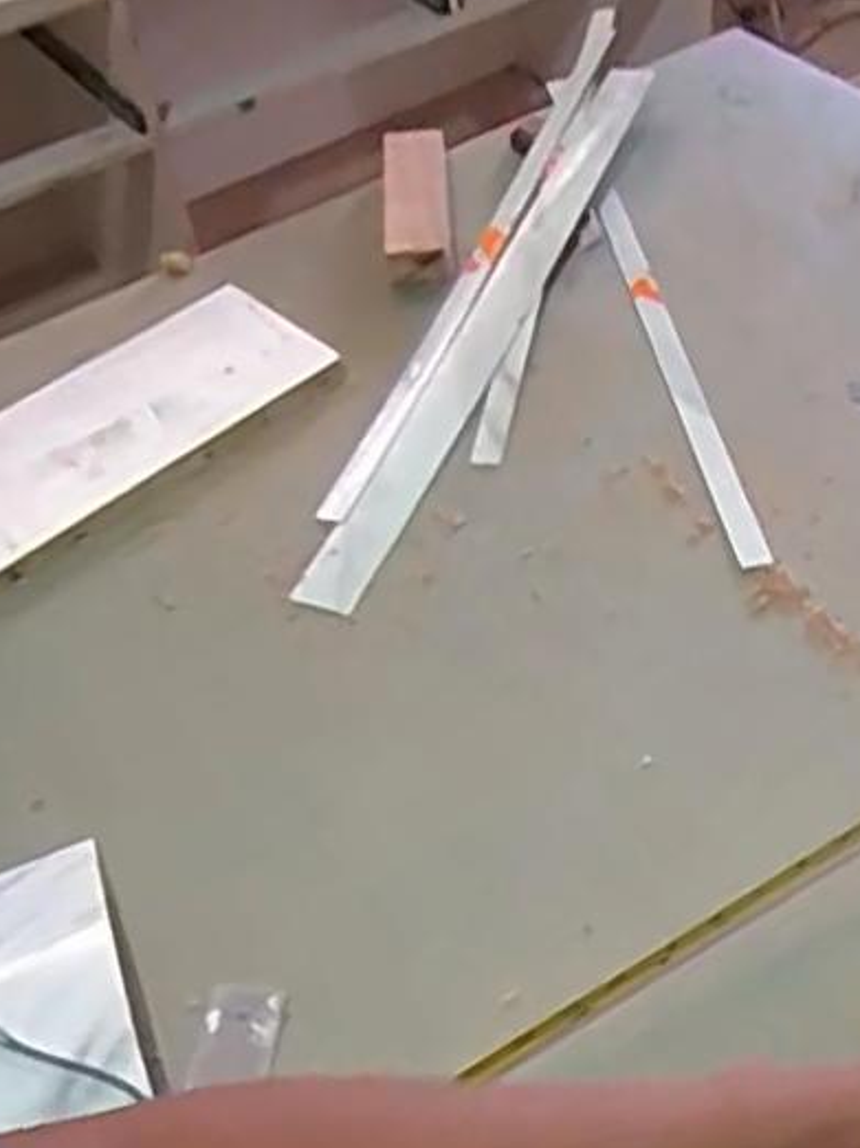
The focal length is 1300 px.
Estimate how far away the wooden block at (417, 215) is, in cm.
104.0
